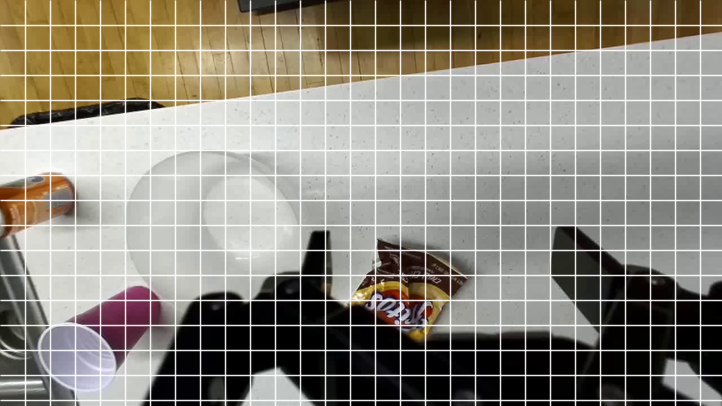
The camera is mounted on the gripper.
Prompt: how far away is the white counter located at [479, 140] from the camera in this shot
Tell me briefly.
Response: Roughly 47.7 cm.

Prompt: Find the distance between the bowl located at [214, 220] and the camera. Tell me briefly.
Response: Roughly 53.2 cm from the viewpoint.

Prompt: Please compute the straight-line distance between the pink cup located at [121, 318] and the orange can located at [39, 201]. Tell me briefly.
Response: Somewhere around 16.8 cm.

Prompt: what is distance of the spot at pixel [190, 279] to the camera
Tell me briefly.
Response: Estimated at 50.8 cm.

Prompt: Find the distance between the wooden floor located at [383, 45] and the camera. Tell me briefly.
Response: Maybe 130.9 cm.

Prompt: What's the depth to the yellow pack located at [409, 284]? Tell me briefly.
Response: That's 50.7 cm.

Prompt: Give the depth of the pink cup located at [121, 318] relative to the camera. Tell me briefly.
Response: 50.1 cm from the camera.

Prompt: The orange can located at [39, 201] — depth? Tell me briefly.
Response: Somewhere near 48.4 cm.

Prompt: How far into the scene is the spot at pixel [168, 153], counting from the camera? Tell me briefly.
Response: Approximately 51.4 cm.

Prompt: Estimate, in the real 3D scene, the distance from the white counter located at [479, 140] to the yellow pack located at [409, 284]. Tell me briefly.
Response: Estimated: 19.2 cm.

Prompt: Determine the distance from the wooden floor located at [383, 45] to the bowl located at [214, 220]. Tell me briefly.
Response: About 96.6 cm, straight-line.

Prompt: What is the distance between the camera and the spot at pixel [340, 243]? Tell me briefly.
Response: Approximately 52.7 cm.

